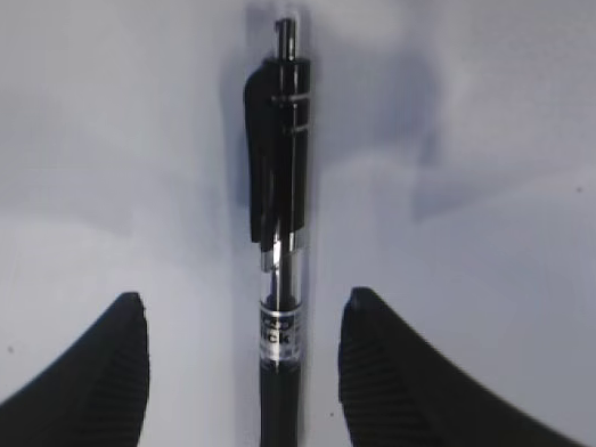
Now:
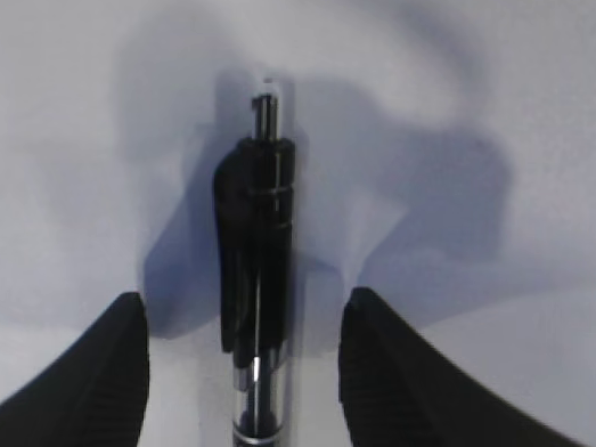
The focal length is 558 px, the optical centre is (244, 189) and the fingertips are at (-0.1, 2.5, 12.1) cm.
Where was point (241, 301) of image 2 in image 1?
[266, 197]
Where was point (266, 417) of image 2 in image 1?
[286, 295]
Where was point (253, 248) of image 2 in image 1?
[276, 146]
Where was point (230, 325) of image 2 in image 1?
[257, 219]
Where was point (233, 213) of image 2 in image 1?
[259, 120]
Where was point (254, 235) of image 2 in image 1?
[277, 137]
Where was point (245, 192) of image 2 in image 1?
[269, 100]
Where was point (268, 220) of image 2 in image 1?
[288, 124]
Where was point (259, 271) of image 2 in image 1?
[281, 168]
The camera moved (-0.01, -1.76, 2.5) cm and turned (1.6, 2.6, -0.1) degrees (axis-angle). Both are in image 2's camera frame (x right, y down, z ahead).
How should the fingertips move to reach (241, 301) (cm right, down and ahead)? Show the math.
Match in image 1: (266, 197)
Lens distortion: small
With the camera's turn undone = (266, 197) rotated by (-1.6, -2.6, 0.1) degrees = (241, 213)
Shift in y = 213 - 301 = -88 px
Pixels from centre = 213 - 189 = 24 px
Depth = (focal length * move down - pixels from centre * move ahead) / shift = (558 * (-1.76) - 24 * 2.5) / (-88) = (-982.08 - 60) / (-88) = -1042.08 / (-88) = 11.8 cm
Right of the camera = (x - centre x) * depth / focal length = (241 - 244) * 11.8 / 558 = -0.1 cm
Down from the camera = (y - centre y) * depth / focal length = (301 - 189) * 11.8 / 558 = 2.4 cm
From the fingertips = (right, down, depth) - fingertips = (-0.1, 2.4, 11.8) - (-0.1, 2.5, 12.1) = (0.0, -0.1, -0.3) cm
Would closing now pinch that exact spot? yes
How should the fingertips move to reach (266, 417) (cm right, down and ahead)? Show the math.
Match in image 1: (286, 295)
Lens distortion: small
With the camera's turn undone = (286, 295) rotated by (-1.6, -2.6, 0.1) degrees = (261, 311)
Shift in y = 311 - 417 = -106 px
Pixels from centre = 311 - 189 = 122 px
Depth = (focal length * move down - pixels from centre * move ahead) / shift = (558 * (-1.76) - 122 * 2.5) / (-106) = (-982.08 - 305) / (-106) = -1287.08 / (-106) = 12.1 cm
Right of the camera = (x - centre x) * depth / focal length = (266 - 244) * 12.1 / 558 = 0.5 cm
Down from the camera = (y - centre y) * depth / focal length = (417 - 189) * 12.1 / 558 = 4.9 cm
From the fingertips = (right, down, depth) - fingertips = (0.5, 4.9, 12.1) - (-0.1, 2.5, 12.1) = (0.6, 2.4, 0.0) cm
Would closing now pinch that exact spot? no
